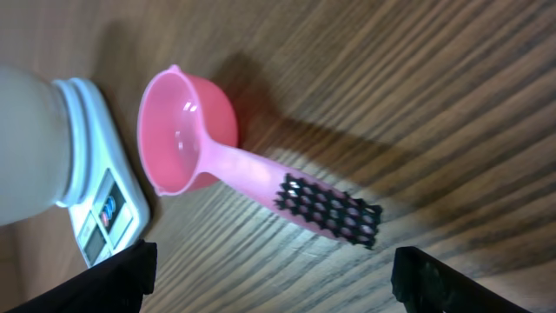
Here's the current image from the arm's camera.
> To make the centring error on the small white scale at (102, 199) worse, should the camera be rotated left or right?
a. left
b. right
b
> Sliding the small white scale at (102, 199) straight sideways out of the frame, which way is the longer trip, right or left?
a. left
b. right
b
